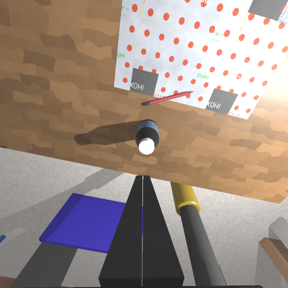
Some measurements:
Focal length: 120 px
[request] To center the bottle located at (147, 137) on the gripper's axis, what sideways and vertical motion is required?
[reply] right: 0.3 in, up: 0.3 in
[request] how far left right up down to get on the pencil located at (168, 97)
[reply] right: 2.4 in, up: 3.1 in
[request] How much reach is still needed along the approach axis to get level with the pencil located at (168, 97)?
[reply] 7.9 in
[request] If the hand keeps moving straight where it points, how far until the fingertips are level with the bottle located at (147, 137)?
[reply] 4.5 in
